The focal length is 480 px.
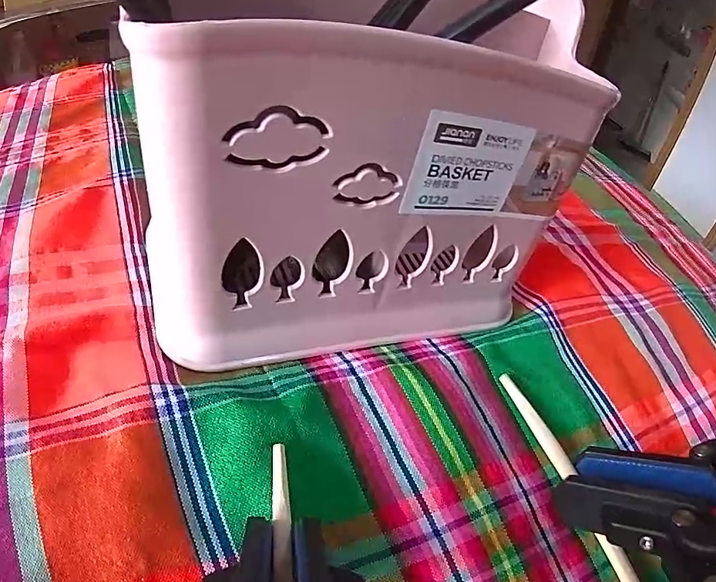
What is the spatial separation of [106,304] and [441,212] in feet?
0.401

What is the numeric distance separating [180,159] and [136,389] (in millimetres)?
75

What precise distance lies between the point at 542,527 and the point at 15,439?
0.172 m

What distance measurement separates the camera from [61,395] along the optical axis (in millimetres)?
128

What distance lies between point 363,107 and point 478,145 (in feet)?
0.125

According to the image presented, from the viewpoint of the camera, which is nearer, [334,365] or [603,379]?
[334,365]

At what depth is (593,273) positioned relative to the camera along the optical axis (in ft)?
0.800

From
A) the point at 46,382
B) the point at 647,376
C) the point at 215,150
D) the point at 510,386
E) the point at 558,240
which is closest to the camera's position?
the point at 215,150

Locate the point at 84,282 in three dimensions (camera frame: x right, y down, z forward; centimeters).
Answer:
(-10.6, -0.8, 16.5)

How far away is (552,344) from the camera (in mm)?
195

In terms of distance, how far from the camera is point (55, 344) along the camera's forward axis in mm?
141

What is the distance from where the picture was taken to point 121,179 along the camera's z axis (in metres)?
0.222

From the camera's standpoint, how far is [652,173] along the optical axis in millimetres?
2494

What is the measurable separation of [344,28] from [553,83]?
6.4 cm

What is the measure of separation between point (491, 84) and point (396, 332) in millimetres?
96

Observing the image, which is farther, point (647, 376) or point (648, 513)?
point (647, 376)

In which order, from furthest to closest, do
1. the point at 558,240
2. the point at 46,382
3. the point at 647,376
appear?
the point at 558,240
the point at 647,376
the point at 46,382

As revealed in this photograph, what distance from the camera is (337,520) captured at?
0.396 feet

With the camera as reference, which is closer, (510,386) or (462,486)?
(462,486)

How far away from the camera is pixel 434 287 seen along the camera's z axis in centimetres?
17.2

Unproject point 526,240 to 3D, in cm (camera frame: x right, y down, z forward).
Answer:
(6.3, -2.1, 17.1)

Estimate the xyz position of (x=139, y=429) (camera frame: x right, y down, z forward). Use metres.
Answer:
(-0.065, 0.039, 0.125)

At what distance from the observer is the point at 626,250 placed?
28.4cm
